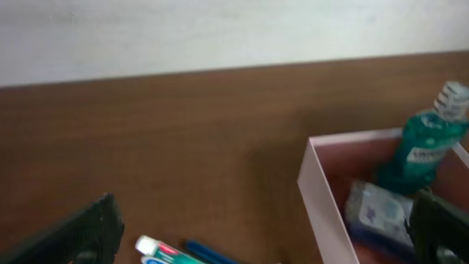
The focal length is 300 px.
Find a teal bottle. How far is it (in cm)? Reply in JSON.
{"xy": [438, 127], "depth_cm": 33.5}
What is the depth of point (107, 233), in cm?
8.8
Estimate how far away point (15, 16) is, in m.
0.459
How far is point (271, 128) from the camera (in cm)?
50.1
